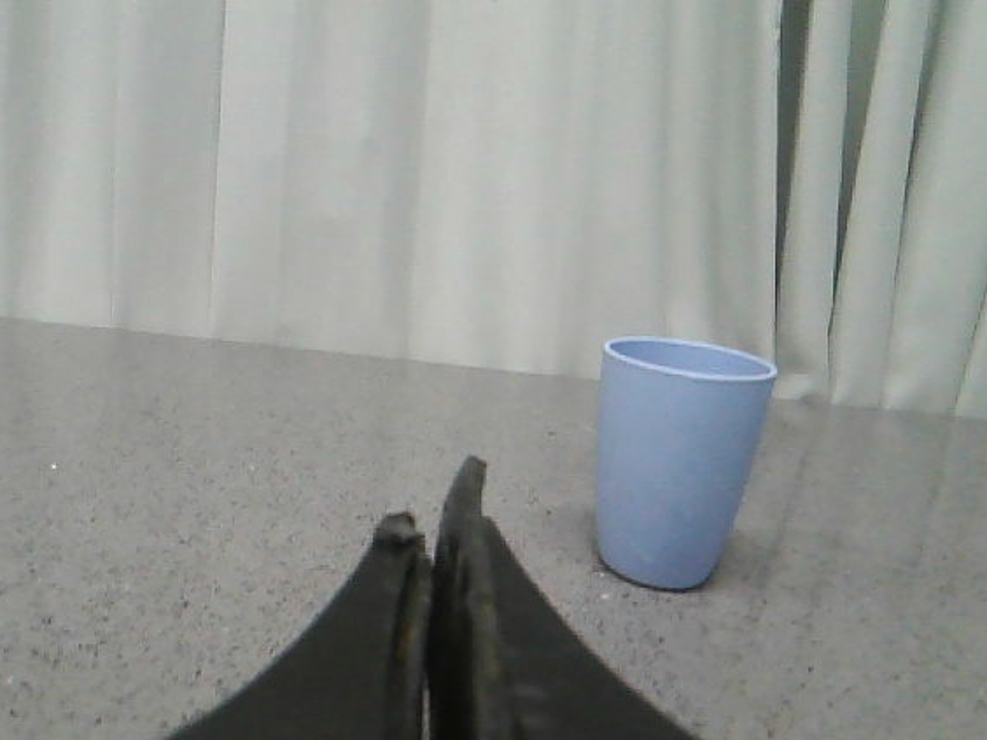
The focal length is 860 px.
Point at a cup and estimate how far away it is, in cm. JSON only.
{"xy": [683, 403], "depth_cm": 37.1}
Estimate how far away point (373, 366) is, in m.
0.783
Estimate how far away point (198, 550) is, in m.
0.397
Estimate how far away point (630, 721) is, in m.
0.072
